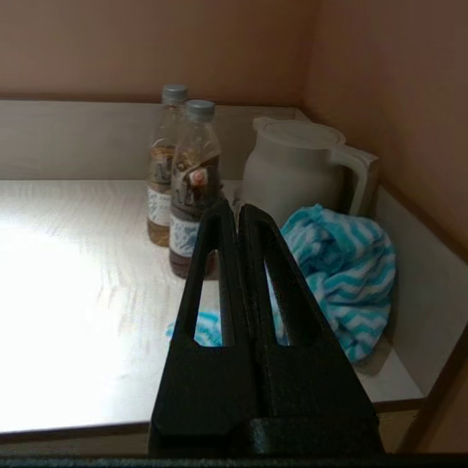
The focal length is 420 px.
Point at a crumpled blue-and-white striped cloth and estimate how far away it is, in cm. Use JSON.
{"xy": [341, 272], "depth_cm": 46.1}
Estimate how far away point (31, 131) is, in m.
0.75
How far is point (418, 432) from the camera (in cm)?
47.1
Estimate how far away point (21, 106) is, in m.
0.72
